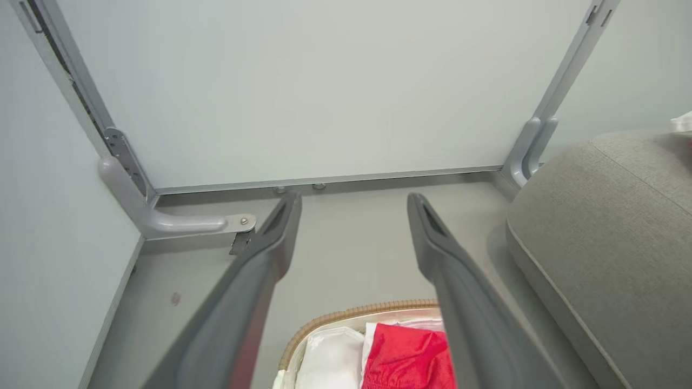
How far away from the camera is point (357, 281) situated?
552 mm

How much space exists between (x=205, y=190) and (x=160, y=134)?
163 millimetres

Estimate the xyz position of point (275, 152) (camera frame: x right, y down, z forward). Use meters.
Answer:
(-0.158, -0.074, 0.593)

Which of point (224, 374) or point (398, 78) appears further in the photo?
point (398, 78)

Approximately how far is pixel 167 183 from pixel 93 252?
0.245 m

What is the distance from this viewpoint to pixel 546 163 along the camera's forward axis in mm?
486

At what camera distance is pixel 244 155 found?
22.91 inches

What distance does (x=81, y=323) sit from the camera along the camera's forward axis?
12.97 inches

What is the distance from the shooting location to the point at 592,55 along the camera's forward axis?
592 mm

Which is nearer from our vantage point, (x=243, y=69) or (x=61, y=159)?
(x=61, y=159)

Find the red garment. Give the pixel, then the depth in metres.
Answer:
[408,359], 0.346 metres

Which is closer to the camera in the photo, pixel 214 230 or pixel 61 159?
pixel 61 159

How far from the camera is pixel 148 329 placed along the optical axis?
17.71 inches

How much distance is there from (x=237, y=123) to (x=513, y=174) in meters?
0.739

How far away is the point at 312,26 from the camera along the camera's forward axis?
0.444 meters

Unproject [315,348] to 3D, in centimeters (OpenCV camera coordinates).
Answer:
(-4.0, 21.4, 34.0)

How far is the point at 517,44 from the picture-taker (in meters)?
0.539

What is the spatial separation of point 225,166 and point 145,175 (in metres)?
0.168
